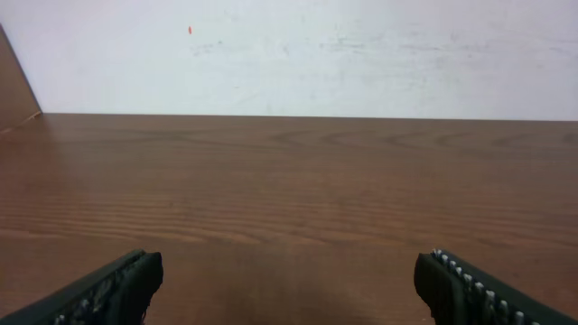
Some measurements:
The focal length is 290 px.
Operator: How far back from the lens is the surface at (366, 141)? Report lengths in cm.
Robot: 52.4 cm
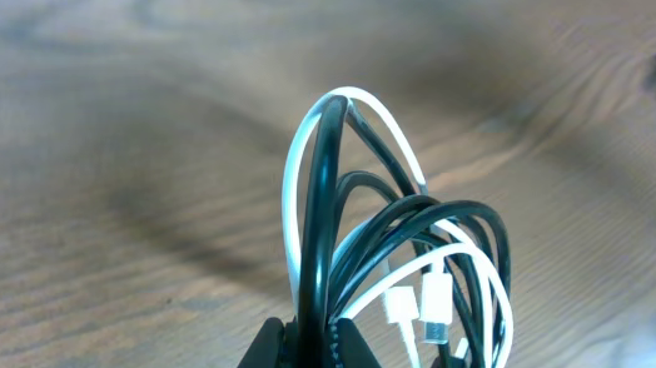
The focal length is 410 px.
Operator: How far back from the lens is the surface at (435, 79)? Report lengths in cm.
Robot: 41.1 cm
